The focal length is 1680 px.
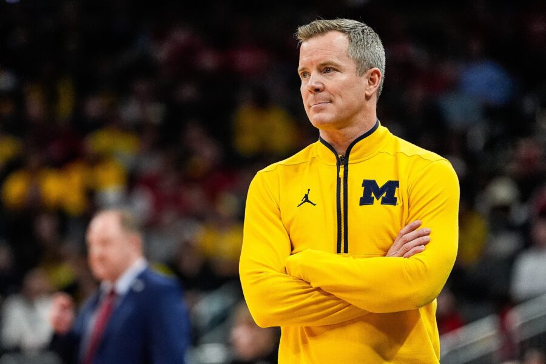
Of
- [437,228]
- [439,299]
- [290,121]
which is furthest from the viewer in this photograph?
[290,121]

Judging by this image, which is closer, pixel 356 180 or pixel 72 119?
pixel 356 180

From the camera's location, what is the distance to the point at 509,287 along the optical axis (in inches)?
693

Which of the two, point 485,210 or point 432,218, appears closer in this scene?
point 432,218

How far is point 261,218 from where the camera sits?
666cm

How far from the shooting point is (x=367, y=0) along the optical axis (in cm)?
2836

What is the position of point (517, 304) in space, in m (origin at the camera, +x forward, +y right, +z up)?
(16.69, 2.43, -1.22)

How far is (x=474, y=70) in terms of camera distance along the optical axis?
25.4 meters

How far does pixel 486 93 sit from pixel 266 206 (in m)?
18.7

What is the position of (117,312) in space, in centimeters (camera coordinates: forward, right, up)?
(991, -92, -77)

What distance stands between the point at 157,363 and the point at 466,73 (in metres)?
16.7

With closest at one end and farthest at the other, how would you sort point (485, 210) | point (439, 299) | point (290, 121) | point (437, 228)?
1. point (437, 228)
2. point (439, 299)
3. point (485, 210)
4. point (290, 121)

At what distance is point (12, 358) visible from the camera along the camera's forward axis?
18109 millimetres

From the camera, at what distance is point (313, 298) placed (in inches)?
242

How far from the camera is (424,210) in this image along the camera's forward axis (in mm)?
6297

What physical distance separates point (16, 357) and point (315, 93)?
12243mm

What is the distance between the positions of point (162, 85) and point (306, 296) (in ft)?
64.9

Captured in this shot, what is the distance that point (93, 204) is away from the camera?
21687mm

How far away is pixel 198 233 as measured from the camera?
2103cm

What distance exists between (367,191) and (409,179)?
0.17 m

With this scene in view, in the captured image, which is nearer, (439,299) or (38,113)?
(439,299)

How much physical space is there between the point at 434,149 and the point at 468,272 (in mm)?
3841

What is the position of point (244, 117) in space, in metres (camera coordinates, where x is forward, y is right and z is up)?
(24.73, -0.42, 0.95)
